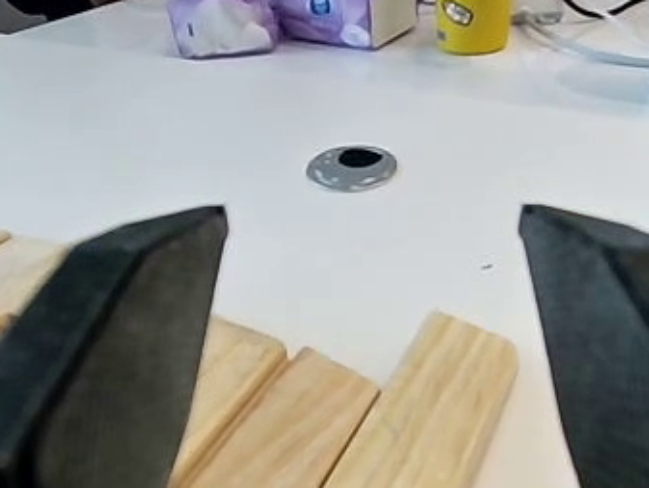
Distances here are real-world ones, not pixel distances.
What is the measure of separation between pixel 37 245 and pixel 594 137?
13.25 inches

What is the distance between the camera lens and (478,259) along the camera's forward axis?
0.281 meters

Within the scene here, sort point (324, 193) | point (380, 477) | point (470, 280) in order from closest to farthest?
1. point (380, 477)
2. point (470, 280)
3. point (324, 193)

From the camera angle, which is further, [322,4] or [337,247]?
[322,4]

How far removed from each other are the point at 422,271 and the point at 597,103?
0.237 meters

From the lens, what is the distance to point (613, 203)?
1.010ft

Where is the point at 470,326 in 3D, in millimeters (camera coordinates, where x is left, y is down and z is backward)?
(-53, 30, -211)

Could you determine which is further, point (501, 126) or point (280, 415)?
point (501, 126)

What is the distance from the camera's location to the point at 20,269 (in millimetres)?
285

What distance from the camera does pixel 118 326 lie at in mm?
69

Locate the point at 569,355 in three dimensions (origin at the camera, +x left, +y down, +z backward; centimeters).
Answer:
(-3.5, 1.6, -8.3)

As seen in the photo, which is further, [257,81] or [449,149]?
[257,81]

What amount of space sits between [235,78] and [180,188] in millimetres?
206

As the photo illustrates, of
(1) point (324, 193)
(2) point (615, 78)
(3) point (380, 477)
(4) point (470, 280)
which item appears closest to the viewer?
(3) point (380, 477)

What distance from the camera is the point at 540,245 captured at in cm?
9.4

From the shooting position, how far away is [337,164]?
0.368 meters

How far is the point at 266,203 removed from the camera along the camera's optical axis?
34.5 cm

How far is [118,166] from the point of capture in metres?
0.403

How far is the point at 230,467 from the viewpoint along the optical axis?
17.9cm

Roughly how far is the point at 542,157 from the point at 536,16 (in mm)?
312

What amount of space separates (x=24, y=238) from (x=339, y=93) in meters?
0.268

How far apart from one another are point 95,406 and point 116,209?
30.9 cm

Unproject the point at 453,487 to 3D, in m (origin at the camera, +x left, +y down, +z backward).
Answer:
(-0.036, 0.067, -0.166)
